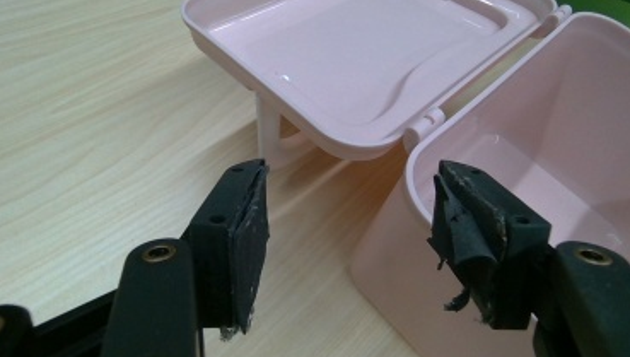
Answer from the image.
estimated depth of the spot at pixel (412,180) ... 15.2 centimeters
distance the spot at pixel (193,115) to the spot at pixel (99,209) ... 10.0 centimeters
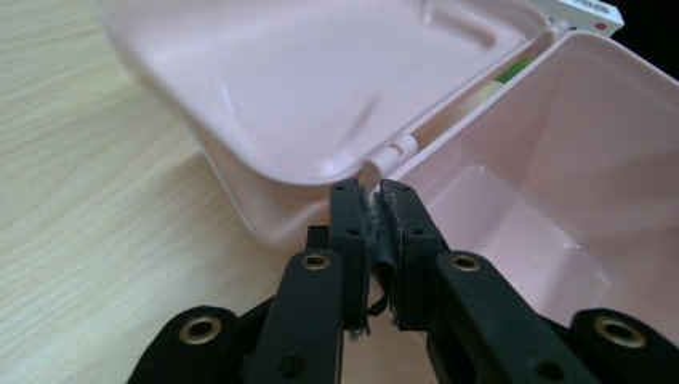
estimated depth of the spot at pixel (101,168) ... 22.5 centimeters
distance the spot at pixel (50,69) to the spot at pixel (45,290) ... 17.2 centimeters
